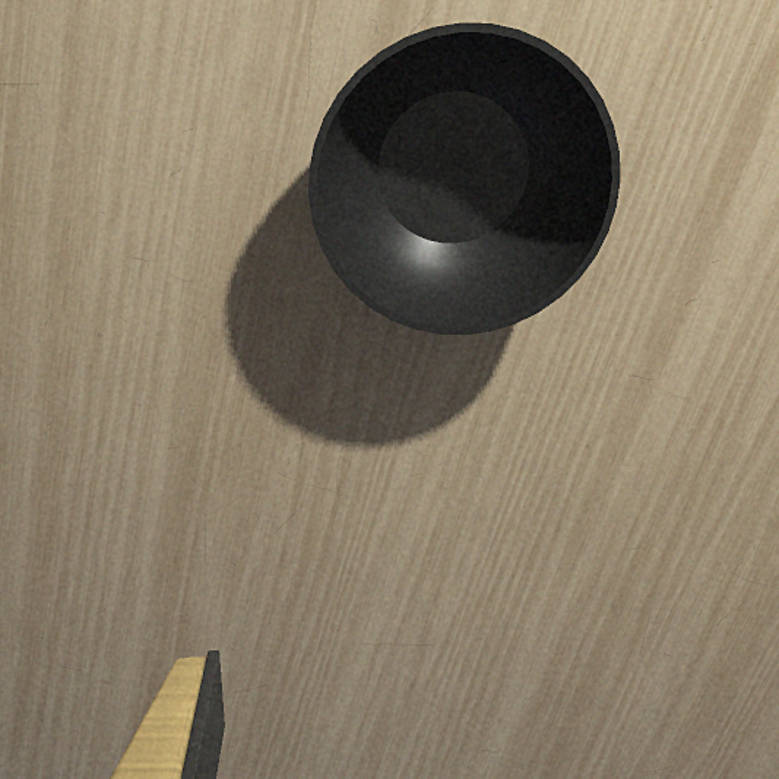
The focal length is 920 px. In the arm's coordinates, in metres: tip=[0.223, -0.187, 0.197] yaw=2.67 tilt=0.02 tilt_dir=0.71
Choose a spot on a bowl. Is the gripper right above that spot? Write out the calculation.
Bowl: pixel (464, 179)
Going straight down, the gripper lands at: (447, 206)
Offset right in the picture ≈ 0.006 m
Offset up in the picture ≈ 0.011 m
Picture right, in the arm's axes = (cos(yaw), sin(yaw)) = (cos(2.67), sin(2.67)) = (-0.891, 0.454)
Picture up, in the arm's axes = (-sin(yaw), cos(yaw)) = (-0.454, -0.891)
Move = offset right × picture right + offset up × picture up = 0.006 × (-0.891, 0.454) + 0.011 × (-0.454, -0.891) = (-0.010, -0.007) m
New position = tip + move = (0.223, -0.187) + (-0.010, -0.007) = (0.213, -0.194) m
Distance to move = √((-0.010)² + (-0.007)²) = 0.012 m
Lined up (within 0.02 m)? 0.012 < 0.02, so yes
